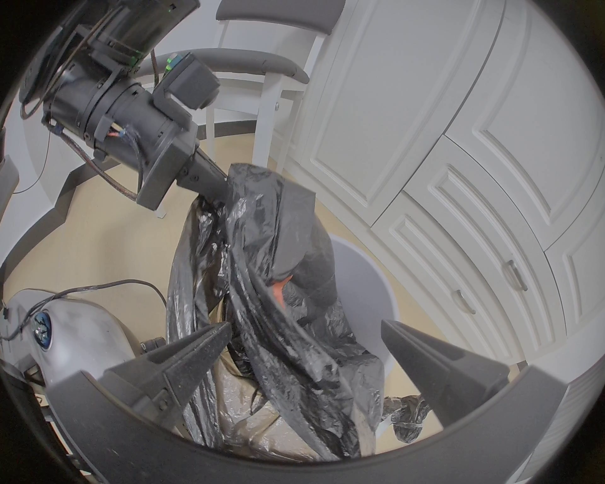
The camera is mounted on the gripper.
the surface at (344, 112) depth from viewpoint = 43 centimetres
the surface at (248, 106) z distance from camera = 20 centimetres
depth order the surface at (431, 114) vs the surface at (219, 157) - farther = the surface at (219, 157)
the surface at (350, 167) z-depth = 51 centimetres
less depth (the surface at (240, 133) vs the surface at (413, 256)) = the surface at (413, 256)
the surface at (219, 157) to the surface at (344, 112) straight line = 62 centimetres
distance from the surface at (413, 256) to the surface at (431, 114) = 41 centimetres
